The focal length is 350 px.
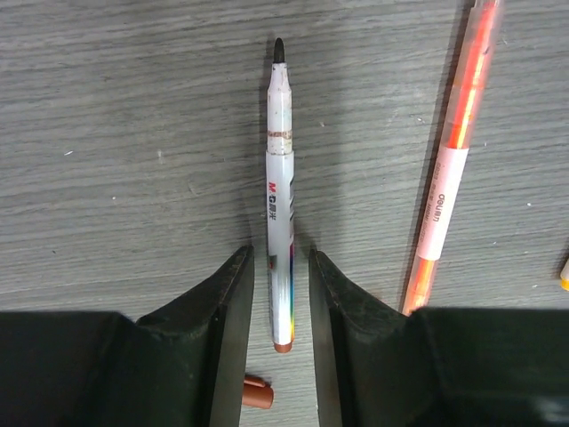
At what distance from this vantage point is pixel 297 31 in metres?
0.11

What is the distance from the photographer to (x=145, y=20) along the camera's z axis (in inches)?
4.22

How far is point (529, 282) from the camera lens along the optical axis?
167 millimetres

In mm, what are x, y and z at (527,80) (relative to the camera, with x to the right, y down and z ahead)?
(86, -48, 122)

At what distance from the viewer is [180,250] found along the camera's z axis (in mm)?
148

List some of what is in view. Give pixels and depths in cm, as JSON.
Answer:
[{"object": "brown-ended pen", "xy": [280, 205], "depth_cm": 12.9}, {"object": "slanted orange pen", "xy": [449, 151], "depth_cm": 12.4}, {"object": "small brown cap", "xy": [258, 392], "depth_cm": 18.4}, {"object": "grey table", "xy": [107, 133], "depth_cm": 12.3}]

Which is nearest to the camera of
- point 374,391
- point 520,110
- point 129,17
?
point 374,391

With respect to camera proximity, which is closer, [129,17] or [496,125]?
[129,17]

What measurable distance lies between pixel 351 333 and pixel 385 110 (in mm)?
89

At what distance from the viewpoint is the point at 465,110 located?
11.8cm

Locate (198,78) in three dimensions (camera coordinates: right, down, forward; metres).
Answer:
(-0.029, -0.046, 0.116)

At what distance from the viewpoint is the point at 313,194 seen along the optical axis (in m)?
0.14

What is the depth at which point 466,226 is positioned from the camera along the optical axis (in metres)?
0.15

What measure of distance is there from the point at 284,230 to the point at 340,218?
2.5 centimetres

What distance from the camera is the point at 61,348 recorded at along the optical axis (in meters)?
0.03

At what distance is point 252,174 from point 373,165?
0.154 feet

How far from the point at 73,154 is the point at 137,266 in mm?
53

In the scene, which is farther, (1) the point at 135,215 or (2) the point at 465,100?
(1) the point at 135,215
